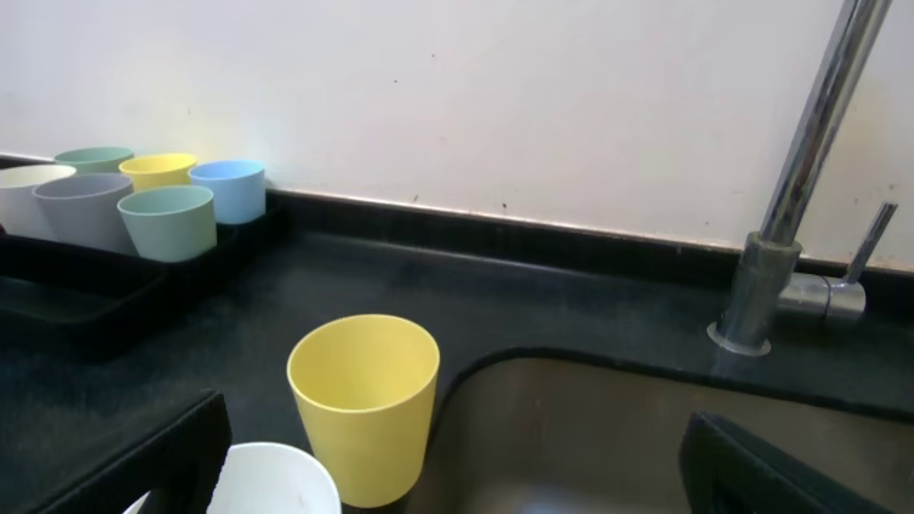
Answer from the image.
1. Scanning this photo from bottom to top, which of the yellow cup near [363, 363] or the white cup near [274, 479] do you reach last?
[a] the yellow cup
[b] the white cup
a
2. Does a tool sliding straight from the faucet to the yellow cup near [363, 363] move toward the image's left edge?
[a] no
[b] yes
b
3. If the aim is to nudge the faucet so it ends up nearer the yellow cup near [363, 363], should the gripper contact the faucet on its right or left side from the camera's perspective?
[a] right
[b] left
a
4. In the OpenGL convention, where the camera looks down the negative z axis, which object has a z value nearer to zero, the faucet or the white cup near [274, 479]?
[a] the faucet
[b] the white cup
b
